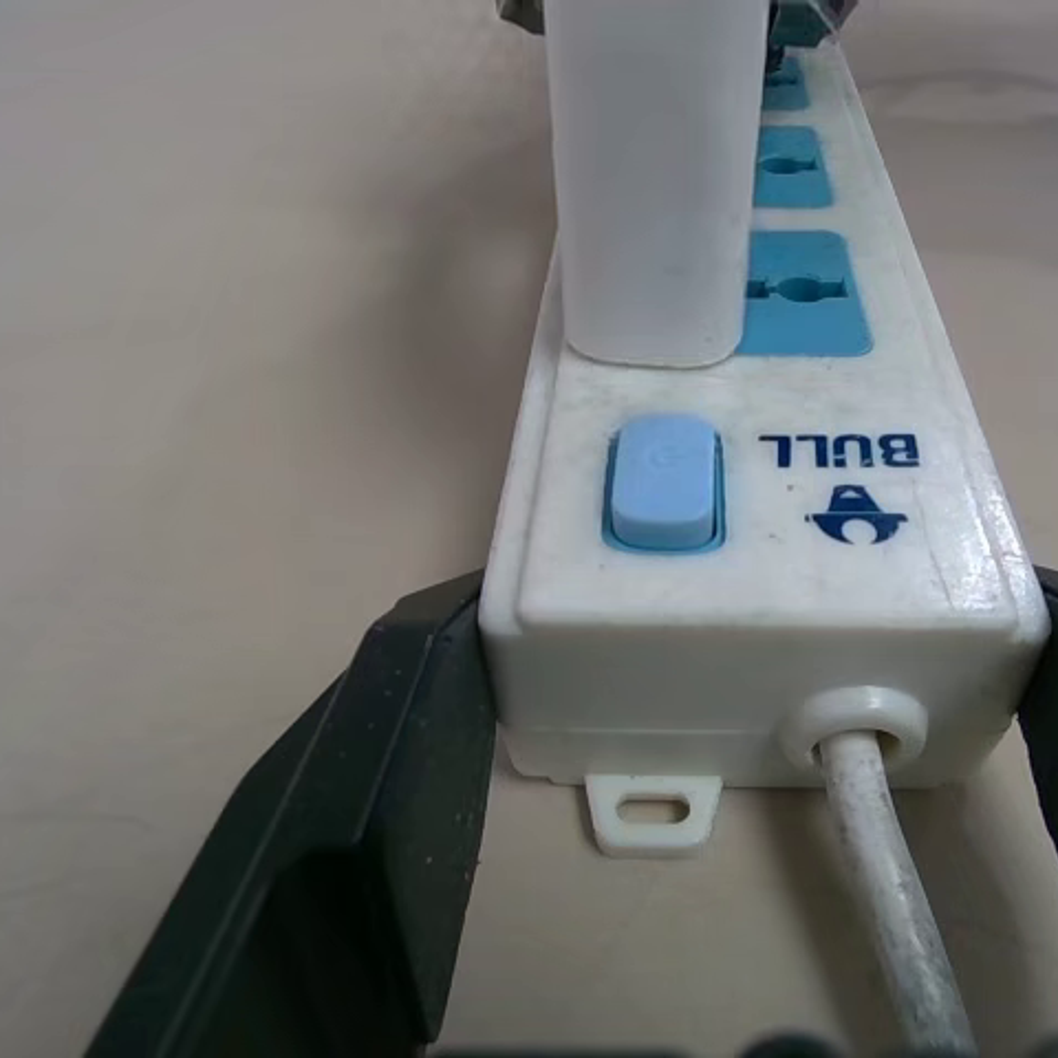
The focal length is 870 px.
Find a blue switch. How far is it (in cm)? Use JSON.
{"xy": [666, 474], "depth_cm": 9.3}
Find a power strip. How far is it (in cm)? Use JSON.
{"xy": [759, 556], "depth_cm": 9.0}
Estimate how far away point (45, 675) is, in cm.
11.4
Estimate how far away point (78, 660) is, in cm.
11.6
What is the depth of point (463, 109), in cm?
23.6
